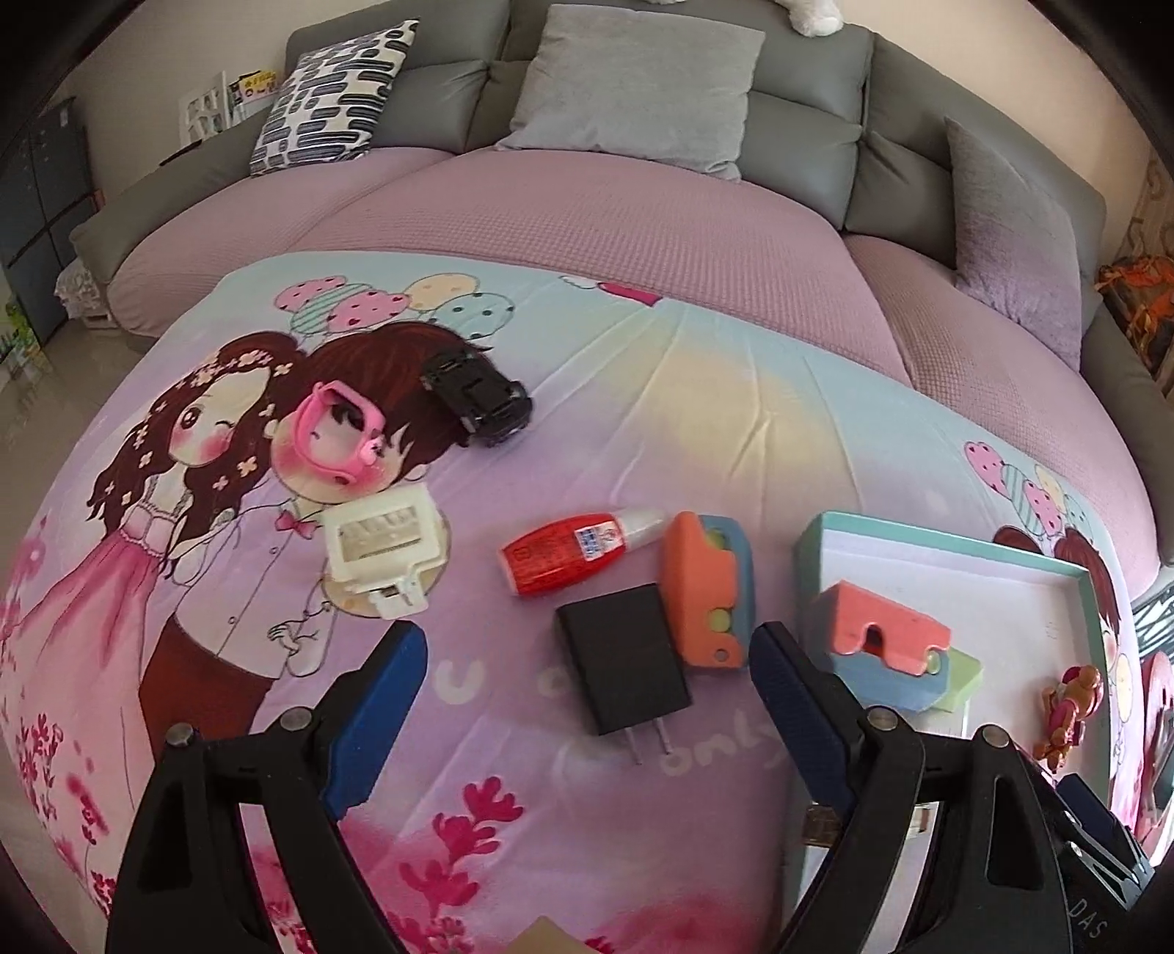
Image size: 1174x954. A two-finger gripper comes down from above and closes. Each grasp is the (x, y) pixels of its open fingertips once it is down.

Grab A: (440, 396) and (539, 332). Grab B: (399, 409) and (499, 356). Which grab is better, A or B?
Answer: B

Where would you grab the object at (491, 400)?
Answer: [[416, 431], [515, 367]]

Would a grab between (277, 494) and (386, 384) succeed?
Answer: Yes

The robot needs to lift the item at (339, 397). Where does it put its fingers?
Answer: [[292, 481], [379, 399]]

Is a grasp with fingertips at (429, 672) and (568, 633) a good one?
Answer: No

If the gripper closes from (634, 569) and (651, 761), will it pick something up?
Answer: Yes

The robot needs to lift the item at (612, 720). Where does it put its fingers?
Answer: [[543, 686], [690, 644]]

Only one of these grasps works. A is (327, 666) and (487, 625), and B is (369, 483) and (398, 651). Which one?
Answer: B

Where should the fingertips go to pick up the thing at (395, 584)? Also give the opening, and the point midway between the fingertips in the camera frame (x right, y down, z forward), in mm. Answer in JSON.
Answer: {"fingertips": [[318, 575], [467, 541]], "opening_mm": 72, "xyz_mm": [-85, 23, 182]}

